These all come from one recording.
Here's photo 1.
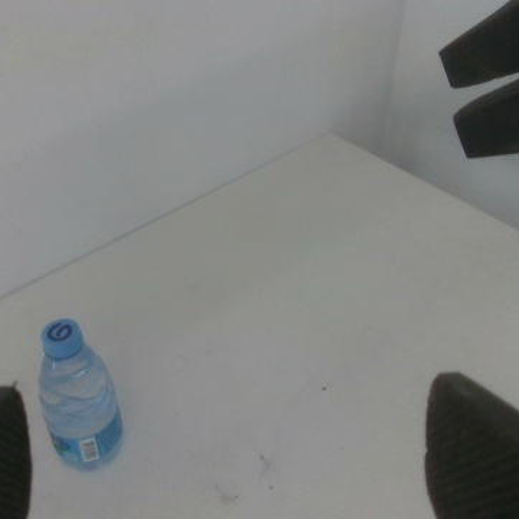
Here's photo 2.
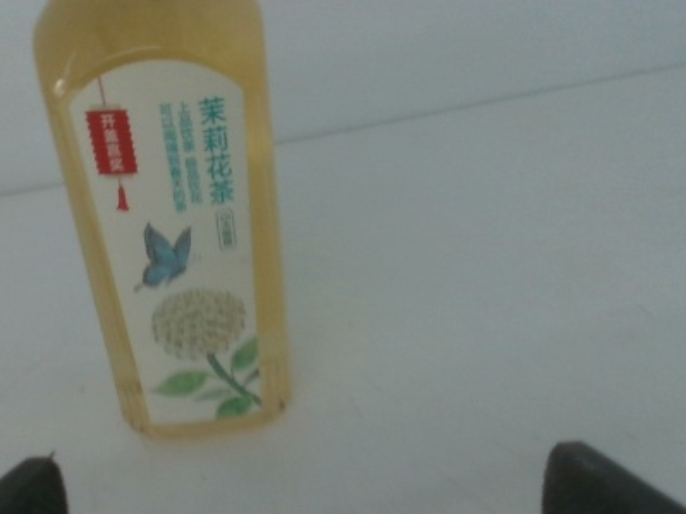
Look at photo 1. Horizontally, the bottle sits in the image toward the left.
